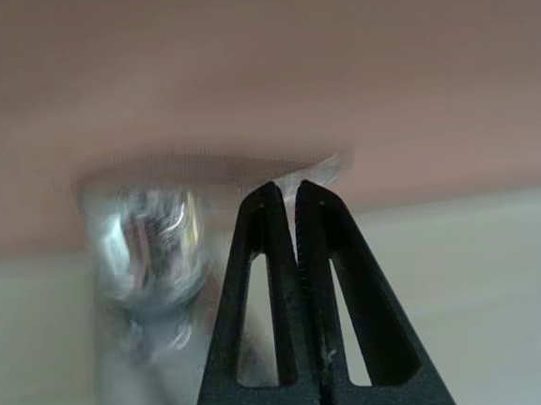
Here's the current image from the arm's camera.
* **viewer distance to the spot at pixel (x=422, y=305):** 40.3 centimetres
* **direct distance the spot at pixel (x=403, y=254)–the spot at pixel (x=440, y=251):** 2.6 centimetres
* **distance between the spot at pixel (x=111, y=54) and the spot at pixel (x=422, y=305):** 25.8 centimetres
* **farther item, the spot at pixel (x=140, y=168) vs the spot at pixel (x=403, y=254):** The spot at pixel (x=403, y=254)
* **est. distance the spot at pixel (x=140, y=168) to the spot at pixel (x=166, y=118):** 2.8 centimetres
